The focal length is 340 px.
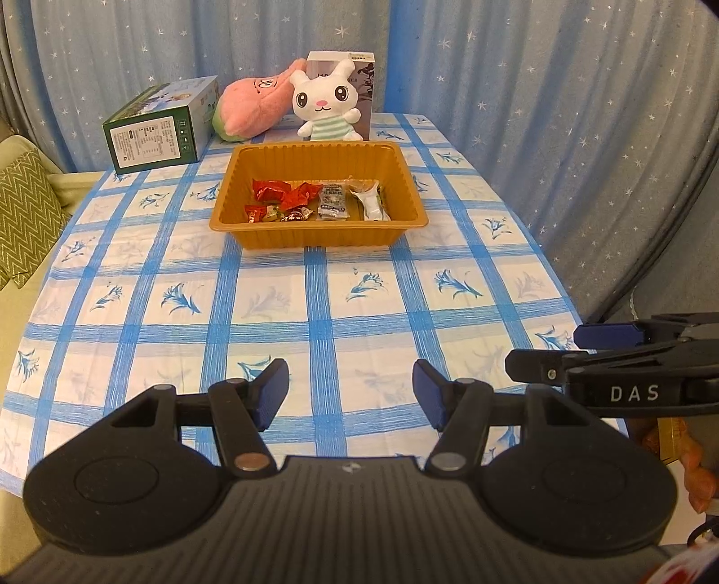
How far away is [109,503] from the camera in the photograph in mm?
39

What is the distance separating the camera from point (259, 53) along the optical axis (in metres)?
0.733

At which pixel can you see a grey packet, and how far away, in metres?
(334, 202), 0.484 metres

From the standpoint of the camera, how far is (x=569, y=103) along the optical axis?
71.0cm

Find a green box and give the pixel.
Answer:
[157,130]

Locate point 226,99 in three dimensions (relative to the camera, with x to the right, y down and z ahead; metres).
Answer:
(-0.266, -0.395, 0.601)

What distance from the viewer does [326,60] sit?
21.49 inches

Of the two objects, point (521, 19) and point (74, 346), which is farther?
point (521, 19)

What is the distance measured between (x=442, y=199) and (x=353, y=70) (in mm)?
304

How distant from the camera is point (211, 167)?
587mm

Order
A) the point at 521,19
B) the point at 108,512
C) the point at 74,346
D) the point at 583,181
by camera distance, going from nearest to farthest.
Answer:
the point at 108,512 < the point at 74,346 < the point at 521,19 < the point at 583,181

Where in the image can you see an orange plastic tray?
(234,187)

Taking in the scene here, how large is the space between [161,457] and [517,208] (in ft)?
3.807

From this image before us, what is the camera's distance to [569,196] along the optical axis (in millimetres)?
941

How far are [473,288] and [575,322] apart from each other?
0.525ft

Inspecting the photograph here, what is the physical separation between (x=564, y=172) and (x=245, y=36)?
1.034 meters

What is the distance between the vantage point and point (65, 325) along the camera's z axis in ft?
1.103

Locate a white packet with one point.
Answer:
(371,202)

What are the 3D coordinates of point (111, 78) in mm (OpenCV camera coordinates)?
(-812, -698, 754)

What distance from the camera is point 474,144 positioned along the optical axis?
86.6 centimetres

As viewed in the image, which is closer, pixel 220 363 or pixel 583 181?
pixel 220 363

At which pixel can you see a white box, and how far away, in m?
[364,77], 0.574 m

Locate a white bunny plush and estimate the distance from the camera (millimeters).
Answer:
[326, 101], 541 millimeters
